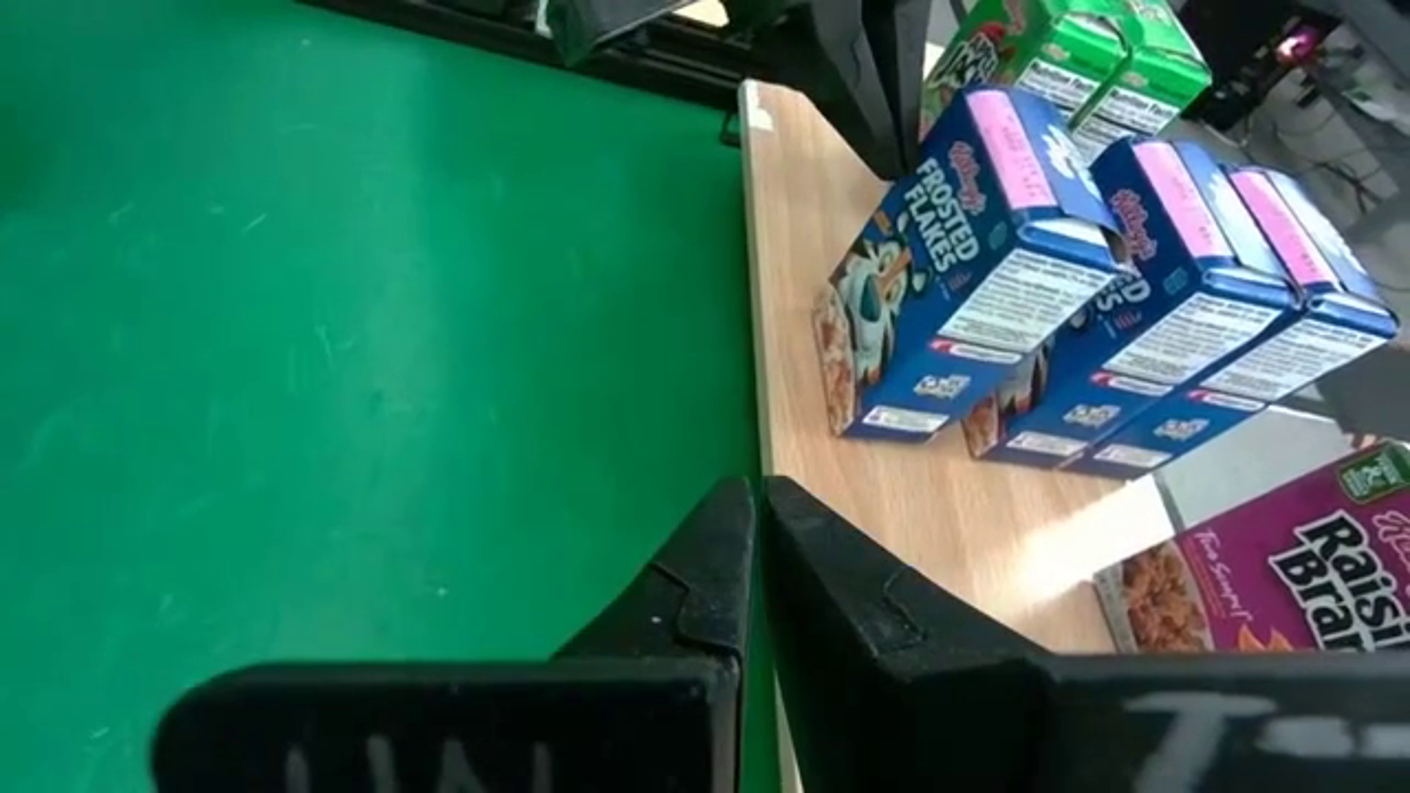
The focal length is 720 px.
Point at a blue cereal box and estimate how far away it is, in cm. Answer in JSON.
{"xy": [977, 263], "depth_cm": 21.7}
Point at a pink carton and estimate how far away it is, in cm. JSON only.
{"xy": [1281, 580], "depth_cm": 22.3}
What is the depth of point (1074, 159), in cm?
21.8
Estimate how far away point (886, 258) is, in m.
0.27
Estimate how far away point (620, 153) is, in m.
0.42
